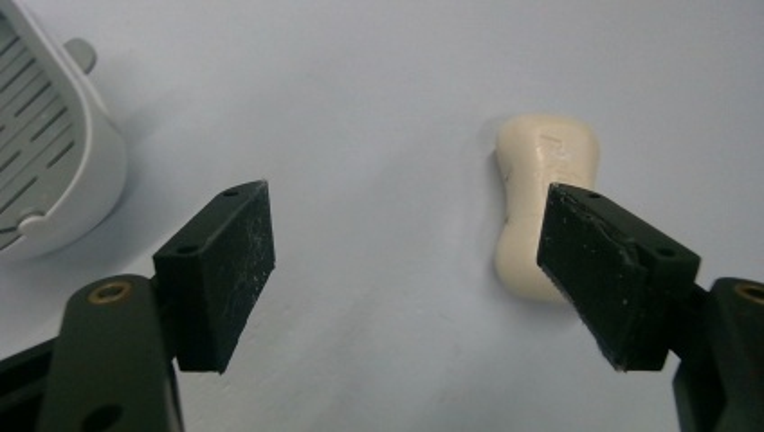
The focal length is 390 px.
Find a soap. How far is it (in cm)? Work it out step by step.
Location: (545, 170)
Opposite edges: (520, 295), (553, 116)
Size in pixels = sqrt((553 - 520)^2 + (295 - 116)^2) = 182 px
Real size: about 8.6 cm
Depth = focal length * real size / size in pixels = 390 * 8.6 / 182 = 18.4 cm
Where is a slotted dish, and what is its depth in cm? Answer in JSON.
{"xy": [45, 170], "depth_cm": 16.7}
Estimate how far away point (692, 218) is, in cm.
20.6
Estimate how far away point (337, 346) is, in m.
0.18
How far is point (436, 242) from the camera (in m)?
0.20
